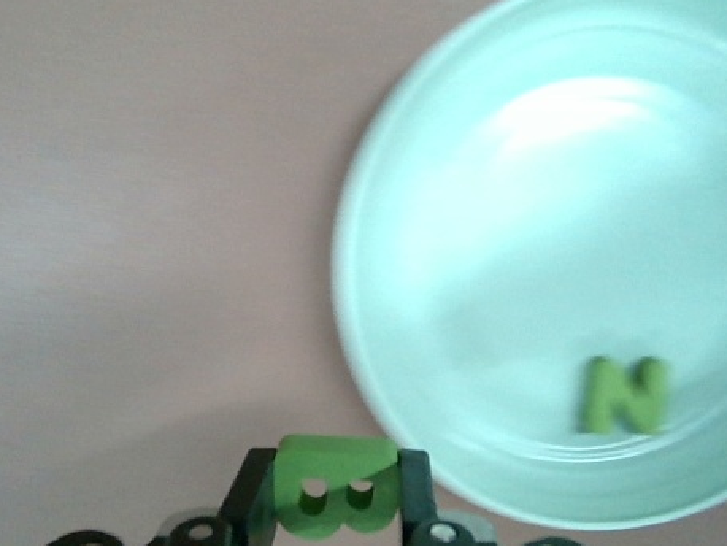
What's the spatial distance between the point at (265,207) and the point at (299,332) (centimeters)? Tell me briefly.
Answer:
Straight-line distance, the point at (265,207) to the point at (299,332): 5.0 cm.
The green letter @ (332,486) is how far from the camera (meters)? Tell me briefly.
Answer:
The green letter @ (332,486) sits 0.151 m from the camera.
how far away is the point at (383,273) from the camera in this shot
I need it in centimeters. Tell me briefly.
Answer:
Measured from the camera, the point at (383,273) is 22.7 cm away.
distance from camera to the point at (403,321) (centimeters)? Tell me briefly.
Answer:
The camera is separated from the point at (403,321) by 23.0 cm.
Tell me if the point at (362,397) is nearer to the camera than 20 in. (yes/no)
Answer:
yes
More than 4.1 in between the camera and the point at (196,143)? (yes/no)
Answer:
yes
